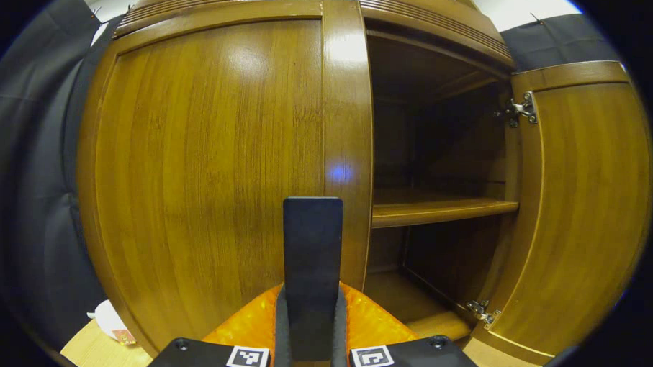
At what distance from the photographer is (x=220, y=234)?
0.16 m

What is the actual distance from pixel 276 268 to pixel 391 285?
0.48 metres

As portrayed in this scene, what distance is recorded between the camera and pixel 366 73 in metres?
0.15

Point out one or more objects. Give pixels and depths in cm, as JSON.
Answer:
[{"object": "dark upright handle", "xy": [313, 265], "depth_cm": 11.6}, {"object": "shelf", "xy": [443, 210], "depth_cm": 22.7}]

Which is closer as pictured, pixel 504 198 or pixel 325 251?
pixel 325 251

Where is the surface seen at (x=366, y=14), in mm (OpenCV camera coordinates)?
(45, -191, 168)

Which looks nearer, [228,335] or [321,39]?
[228,335]

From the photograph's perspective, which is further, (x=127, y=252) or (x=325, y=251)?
(x=127, y=252)

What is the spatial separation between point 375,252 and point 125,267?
1.878 feet

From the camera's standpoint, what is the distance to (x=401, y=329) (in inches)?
3.22

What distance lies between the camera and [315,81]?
0.15 metres

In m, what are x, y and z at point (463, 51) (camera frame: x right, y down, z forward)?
(0.172, -0.181, 0.201)

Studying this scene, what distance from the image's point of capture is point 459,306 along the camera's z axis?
34.7 cm

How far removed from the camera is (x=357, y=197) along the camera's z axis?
0.15 metres

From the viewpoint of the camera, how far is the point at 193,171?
0.490 ft

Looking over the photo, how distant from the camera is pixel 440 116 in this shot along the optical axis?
42.0 centimetres

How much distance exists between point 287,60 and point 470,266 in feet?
1.49
